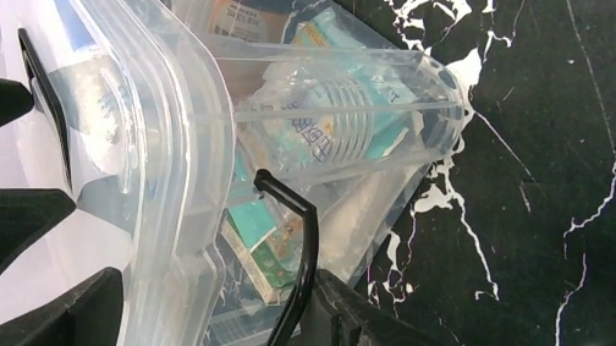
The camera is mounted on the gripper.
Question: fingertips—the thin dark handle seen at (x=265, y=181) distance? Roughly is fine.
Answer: 35 mm

